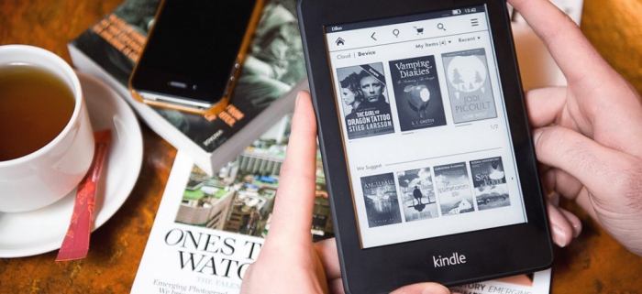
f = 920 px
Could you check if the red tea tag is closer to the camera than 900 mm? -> yes
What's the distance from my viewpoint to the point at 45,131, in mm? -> about 508 mm
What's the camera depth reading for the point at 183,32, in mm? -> about 566 mm
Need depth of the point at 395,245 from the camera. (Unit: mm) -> about 489 mm
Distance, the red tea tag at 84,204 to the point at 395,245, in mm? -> about 177 mm
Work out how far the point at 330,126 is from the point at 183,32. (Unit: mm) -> about 132 mm
